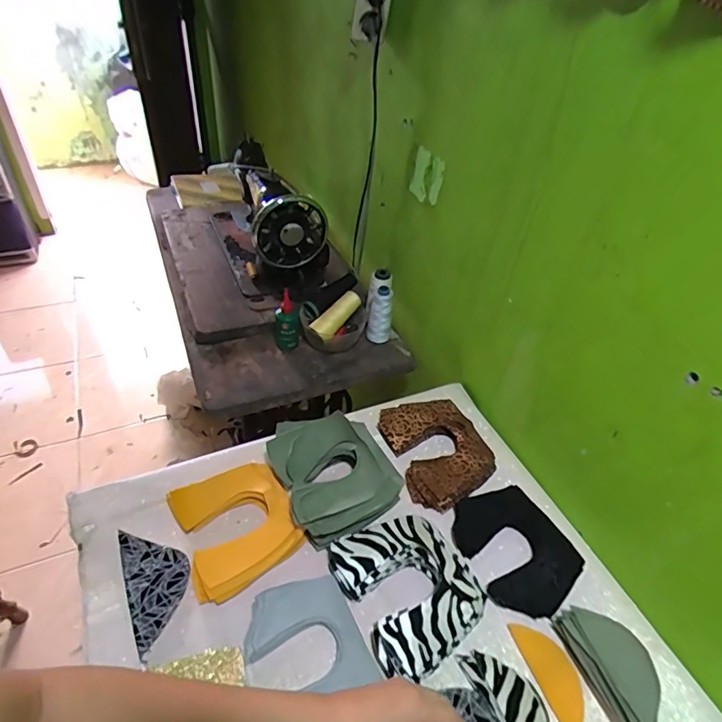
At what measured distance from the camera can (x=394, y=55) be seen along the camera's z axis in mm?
785

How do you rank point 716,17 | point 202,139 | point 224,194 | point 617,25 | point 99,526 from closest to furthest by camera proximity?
point 716,17 < point 617,25 < point 99,526 < point 224,194 < point 202,139

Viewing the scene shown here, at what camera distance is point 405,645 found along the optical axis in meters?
0.49

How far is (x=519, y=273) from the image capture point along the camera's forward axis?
2.128 feet

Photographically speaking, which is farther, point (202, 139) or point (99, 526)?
point (202, 139)

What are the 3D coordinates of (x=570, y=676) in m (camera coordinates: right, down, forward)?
(0.227, 0.342, 0.514)

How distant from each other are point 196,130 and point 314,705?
2.32 metres

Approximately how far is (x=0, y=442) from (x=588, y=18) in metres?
1.77

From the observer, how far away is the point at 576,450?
628 millimetres

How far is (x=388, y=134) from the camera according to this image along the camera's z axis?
2.814 feet

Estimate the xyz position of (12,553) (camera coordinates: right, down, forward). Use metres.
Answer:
(-0.908, 0.501, 1.237)

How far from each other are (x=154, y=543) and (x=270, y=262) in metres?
0.51

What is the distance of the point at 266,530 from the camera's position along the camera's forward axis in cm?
59.8

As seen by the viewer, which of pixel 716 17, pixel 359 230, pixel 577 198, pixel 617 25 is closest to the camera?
pixel 716 17

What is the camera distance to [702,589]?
19.18 inches

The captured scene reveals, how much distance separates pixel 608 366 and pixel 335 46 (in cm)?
76.2

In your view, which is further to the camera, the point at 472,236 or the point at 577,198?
the point at 472,236

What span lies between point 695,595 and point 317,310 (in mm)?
659

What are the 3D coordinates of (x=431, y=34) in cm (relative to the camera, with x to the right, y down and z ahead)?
(10.3, -47.9, 69.7)

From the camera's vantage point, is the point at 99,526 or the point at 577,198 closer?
the point at 577,198

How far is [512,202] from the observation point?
637mm

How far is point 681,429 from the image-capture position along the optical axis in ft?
1.58

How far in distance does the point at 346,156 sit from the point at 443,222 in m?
0.35
